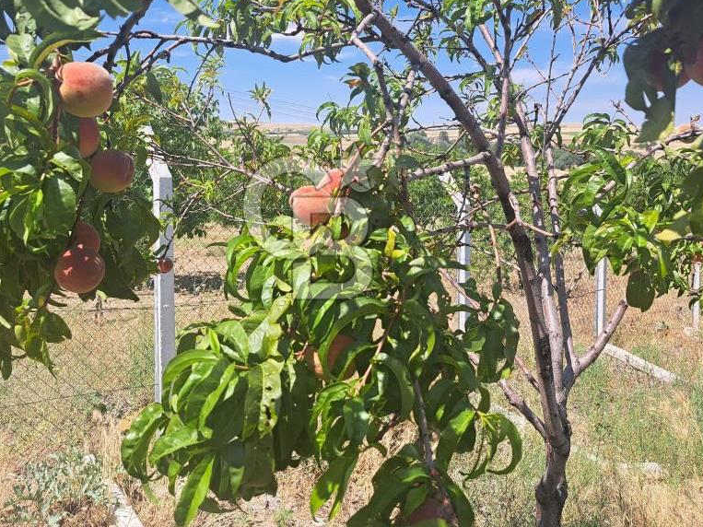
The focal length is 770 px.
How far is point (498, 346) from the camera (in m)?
1.218
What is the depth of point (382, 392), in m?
0.936
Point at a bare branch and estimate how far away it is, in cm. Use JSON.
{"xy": [601, 341], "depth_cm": 198.5}
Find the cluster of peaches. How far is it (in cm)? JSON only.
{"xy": [103, 169], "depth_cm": 116.0}
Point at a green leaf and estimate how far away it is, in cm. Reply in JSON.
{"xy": [263, 398], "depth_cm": 88.6}
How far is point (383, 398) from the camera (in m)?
0.947
